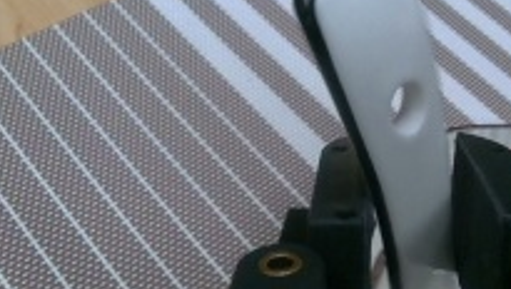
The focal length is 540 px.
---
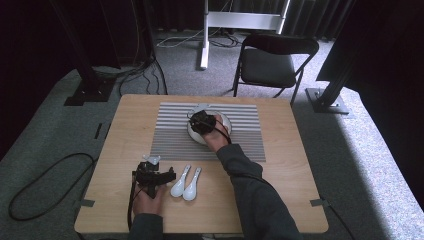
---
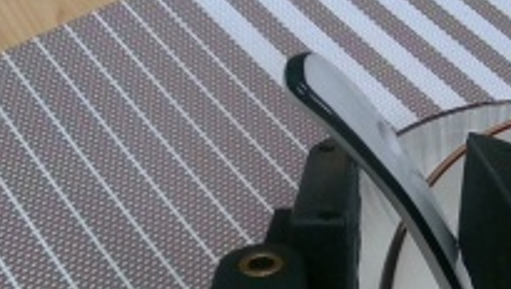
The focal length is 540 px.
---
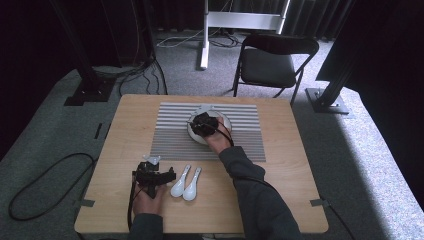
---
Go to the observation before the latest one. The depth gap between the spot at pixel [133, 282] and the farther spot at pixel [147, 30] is 5.8 centimeters.
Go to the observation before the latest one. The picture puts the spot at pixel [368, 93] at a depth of 22.0 centimeters.
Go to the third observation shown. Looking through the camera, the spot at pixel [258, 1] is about 24.9 centimeters away.
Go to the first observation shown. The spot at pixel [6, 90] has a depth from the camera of 22.1 centimeters.
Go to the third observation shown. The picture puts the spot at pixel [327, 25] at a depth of 24.1 centimeters.
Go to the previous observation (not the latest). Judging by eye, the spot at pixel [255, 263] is 7.3 centimeters from the camera.
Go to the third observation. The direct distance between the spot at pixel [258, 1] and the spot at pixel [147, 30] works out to 4.9 centimeters.
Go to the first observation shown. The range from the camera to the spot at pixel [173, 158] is 20.6 centimeters.
